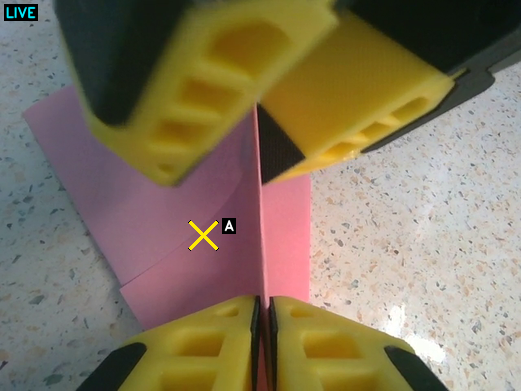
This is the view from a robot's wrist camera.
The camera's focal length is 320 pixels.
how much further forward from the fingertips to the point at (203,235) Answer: 0.041 meters
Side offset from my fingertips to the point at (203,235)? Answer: Left: 0.026 meters
